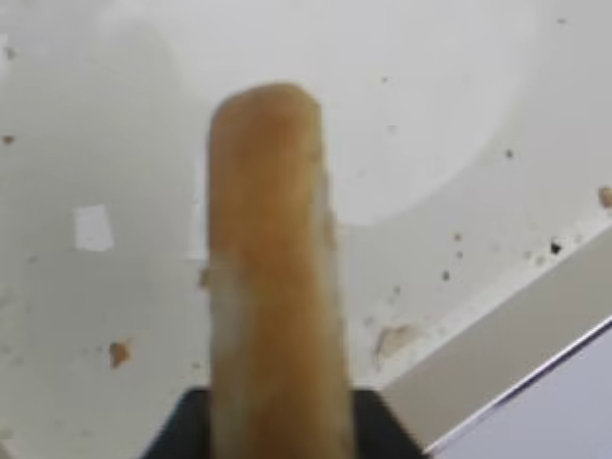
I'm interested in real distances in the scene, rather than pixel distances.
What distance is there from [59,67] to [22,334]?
6.7 cm

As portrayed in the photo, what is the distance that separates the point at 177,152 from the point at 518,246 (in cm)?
9.8

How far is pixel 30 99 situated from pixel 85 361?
68 mm

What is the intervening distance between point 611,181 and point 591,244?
0.018 meters

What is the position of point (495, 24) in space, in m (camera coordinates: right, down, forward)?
(0.048, -0.053, 0.249)

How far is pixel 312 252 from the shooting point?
99 mm

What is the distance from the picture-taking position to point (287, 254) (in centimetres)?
9.8

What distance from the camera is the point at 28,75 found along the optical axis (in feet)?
0.735

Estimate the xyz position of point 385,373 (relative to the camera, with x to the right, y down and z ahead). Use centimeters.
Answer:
(2.2, 4.0, 26.7)

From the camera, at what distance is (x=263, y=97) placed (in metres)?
0.109

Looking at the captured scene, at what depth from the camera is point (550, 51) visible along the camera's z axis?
0.255 metres

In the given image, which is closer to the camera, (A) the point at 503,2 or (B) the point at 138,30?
(B) the point at 138,30

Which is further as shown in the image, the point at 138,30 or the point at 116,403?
the point at 116,403

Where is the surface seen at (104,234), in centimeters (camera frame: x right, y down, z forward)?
(-5.0, 0.1, 23.7)

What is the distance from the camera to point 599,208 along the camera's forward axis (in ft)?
0.888

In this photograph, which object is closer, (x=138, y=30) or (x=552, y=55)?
(x=138, y=30)

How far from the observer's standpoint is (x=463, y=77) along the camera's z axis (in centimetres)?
25.0

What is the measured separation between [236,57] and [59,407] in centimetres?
10.0

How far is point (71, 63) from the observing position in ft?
0.740

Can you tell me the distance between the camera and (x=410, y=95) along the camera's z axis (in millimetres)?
248
